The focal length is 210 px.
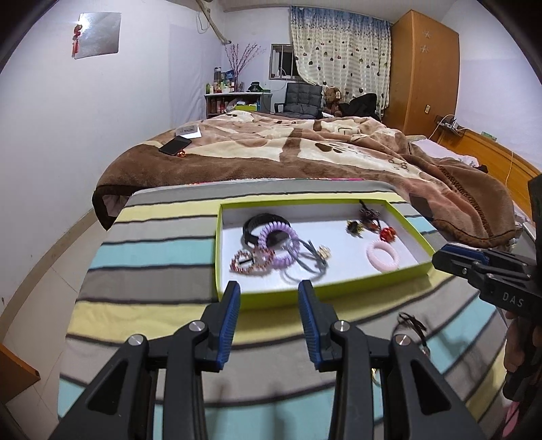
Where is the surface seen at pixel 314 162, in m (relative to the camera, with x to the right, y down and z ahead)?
(0.164, -0.243, 0.687)

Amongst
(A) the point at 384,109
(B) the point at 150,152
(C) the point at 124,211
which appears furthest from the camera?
(A) the point at 384,109

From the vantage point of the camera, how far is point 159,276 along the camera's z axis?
0.695 feet

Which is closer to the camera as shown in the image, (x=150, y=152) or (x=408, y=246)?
(x=408, y=246)

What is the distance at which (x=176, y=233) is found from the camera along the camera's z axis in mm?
273

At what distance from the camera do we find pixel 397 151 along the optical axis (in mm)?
1016

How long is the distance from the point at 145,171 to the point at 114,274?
0.508 m

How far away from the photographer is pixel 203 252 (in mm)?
248

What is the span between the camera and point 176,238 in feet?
0.868

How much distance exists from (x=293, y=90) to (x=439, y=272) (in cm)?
258.5

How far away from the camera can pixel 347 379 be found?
49 mm

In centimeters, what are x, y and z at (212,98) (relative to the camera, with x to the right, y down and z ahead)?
(-68.0, -166.0, 213.3)

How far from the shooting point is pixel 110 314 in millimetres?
161

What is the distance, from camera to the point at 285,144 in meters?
0.834

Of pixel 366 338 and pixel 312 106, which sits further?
pixel 312 106

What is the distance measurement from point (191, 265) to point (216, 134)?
855mm

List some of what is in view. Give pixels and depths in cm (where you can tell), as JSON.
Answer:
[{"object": "brown blanket", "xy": [305, 152], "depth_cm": 79.1}, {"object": "green-rimmed white tray", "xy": [344, 266], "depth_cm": 23.9}, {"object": "pink coil", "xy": [383, 254], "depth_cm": 25.6}, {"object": "striped table", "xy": [152, 254], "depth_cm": 23.8}, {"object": "pink beaded heart", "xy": [247, 262], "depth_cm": 23.0}, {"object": "black band", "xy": [252, 227]}]

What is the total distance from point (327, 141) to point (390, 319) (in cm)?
98.0
